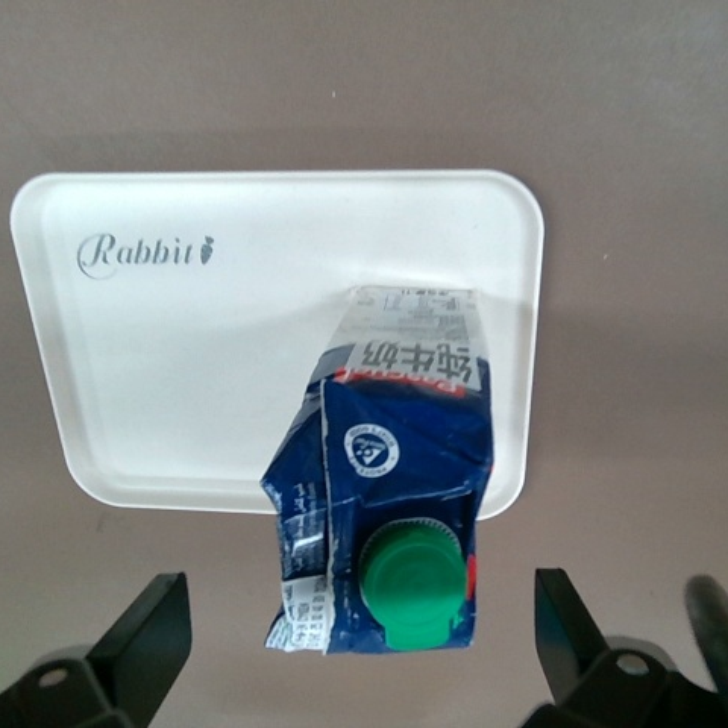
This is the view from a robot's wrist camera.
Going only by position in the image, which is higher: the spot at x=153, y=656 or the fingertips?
The fingertips

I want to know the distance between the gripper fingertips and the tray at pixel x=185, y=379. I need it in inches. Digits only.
9.9

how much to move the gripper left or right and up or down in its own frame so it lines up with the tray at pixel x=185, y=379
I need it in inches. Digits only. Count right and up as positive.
[-4.9, 1.0]

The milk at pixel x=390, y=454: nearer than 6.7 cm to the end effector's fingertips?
Yes

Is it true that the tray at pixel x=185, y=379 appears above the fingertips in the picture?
Yes

